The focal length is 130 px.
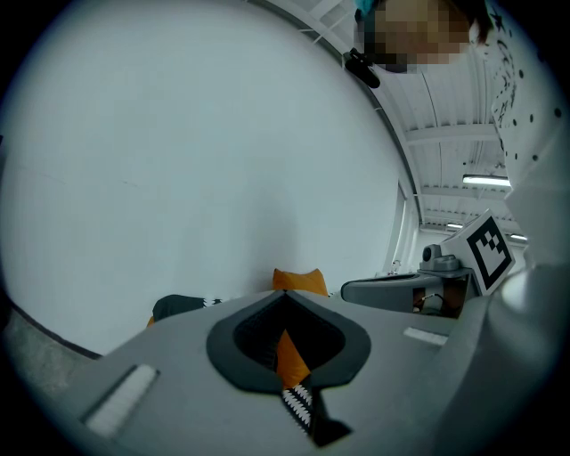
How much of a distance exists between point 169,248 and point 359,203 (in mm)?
1152

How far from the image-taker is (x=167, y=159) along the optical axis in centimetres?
32.4

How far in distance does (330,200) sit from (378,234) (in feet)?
3.029

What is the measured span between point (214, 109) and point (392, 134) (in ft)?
7.138

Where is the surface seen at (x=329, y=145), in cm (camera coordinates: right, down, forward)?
(27.4, -48.5, 71.2)

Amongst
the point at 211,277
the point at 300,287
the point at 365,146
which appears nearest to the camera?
the point at 211,277

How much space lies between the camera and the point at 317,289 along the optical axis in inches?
23.14

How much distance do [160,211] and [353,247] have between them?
114.0 centimetres

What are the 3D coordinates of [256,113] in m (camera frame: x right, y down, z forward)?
(-0.118, -0.472, 0.458)

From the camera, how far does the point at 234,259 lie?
494 mm

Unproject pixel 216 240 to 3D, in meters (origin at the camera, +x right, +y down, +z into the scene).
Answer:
(-0.241, 0.049, 0.451)

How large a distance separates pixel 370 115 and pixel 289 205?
1400mm

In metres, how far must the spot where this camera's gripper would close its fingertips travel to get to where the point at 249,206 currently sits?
0.440

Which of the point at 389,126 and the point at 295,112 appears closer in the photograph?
the point at 295,112

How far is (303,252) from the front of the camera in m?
0.685

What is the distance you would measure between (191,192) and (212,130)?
23.7cm

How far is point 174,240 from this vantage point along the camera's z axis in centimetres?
36.8

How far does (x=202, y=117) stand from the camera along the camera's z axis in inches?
13.97

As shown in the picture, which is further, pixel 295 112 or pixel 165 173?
pixel 295 112

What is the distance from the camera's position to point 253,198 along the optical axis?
1.672ft

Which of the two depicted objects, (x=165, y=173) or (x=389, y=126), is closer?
(x=165, y=173)

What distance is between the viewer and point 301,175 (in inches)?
24.54

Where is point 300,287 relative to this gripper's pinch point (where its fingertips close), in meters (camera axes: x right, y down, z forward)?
(0.058, 0.194, 0.404)

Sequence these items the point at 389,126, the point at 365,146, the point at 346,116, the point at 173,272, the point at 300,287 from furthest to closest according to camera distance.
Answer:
1. the point at 389,126
2. the point at 365,146
3. the point at 346,116
4. the point at 300,287
5. the point at 173,272

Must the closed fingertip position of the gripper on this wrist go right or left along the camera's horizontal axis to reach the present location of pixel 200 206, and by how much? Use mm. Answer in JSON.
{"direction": "left", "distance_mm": 288}

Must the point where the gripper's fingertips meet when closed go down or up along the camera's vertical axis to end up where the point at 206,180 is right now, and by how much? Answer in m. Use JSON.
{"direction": "up", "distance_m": 0.209}

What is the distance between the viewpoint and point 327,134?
2.272 ft
